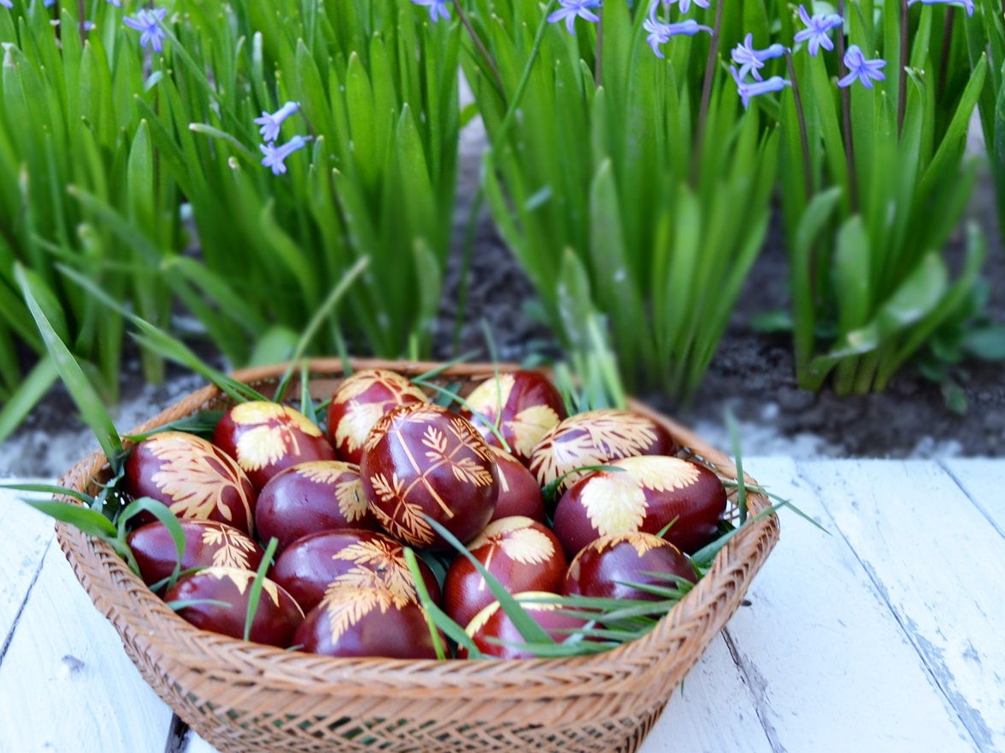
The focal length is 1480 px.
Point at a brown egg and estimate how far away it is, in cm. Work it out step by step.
Location: (643, 503)
Opposite edges: (553, 514), (725, 495)
Size in pixels = √((725 − 553)² + (514 − 495)²) = 173 px
Real size ≈ 5.9 cm
Depth = focal length × real size / size in pixels = 1480 × 5.9 / 173 = 50.5 cm
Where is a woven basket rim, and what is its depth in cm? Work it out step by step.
Location: (419, 676)
Opposite edges: (81, 581), (746, 586)
Size in pixels = √((746 − 81)² + (586 − 581)²) = 665 px
Real size ≈ 19.6 cm
Depth = focal length × real size / size in pixels = 1480 × 19.6 / 665 = 43.6 cm
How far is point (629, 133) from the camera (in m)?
0.59
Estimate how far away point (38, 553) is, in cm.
57.7
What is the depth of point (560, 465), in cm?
53.2
